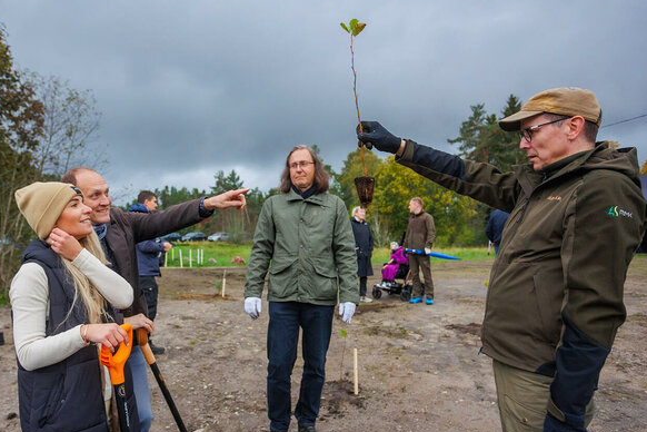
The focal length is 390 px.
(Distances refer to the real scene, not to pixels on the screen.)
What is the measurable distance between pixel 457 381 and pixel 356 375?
4.21 feet

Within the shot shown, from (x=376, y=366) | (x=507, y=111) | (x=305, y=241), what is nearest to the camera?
(x=305, y=241)

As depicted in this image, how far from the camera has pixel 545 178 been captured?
203cm

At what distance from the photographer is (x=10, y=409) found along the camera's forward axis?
3.79 m

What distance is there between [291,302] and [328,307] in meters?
0.30

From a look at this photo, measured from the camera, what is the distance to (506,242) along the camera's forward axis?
2027mm

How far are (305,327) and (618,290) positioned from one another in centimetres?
220

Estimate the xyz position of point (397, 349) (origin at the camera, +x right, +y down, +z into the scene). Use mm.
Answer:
(1047, 1881, 5555)

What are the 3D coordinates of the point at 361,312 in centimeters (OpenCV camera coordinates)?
(77, 194, 792)

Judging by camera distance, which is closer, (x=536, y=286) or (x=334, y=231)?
(x=536, y=286)

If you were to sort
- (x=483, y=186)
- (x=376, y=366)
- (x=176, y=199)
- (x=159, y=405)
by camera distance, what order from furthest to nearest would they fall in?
(x=176, y=199), (x=376, y=366), (x=159, y=405), (x=483, y=186)

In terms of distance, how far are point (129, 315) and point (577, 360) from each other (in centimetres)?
235

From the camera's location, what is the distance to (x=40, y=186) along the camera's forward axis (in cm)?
185

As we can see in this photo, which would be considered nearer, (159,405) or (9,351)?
(159,405)

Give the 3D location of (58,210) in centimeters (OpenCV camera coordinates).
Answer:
(-124, -2, 183)

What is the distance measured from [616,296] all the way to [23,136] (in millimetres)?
10667

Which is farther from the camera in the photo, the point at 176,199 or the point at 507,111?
the point at 176,199

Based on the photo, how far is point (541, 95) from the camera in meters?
1.97

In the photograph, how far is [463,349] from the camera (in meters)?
5.53

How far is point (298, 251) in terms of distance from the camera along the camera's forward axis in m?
3.14

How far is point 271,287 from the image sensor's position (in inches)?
126

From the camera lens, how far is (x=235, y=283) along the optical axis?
12.6m

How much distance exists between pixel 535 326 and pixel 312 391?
1.99 m
